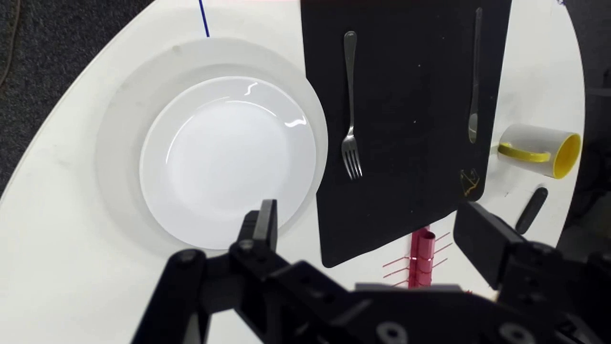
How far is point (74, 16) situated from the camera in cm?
81.6

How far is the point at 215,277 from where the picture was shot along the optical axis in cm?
10.8

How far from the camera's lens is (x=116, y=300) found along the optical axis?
354mm

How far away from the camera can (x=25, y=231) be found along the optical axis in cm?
29.4

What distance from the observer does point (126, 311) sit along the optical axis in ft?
1.194

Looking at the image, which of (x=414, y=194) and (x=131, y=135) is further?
(x=414, y=194)

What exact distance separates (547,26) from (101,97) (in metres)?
0.697

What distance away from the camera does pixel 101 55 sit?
0.282 metres

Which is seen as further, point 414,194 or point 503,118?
point 503,118

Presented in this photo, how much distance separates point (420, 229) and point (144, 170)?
45.7cm

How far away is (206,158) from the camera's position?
345mm

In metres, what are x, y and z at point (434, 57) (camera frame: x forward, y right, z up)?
(0.464, 0.190, 0.162)

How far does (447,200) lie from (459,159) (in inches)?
3.02

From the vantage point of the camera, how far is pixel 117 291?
35.2 centimetres

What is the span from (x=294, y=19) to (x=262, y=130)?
4.89 inches

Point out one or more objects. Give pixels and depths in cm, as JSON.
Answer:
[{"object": "larger white plate", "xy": [117, 144], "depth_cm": 29.2}, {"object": "black mat", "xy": [411, 95], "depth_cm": 46.5}, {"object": "fork", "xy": [351, 95], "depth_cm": 41.0}, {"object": "knife", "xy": [475, 80], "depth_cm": 52.0}, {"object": "smaller white plate", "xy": [227, 157], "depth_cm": 35.6}]

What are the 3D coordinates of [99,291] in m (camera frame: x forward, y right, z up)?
(0.342, -0.211, -0.126)

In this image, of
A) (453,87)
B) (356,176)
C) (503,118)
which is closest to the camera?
(356,176)
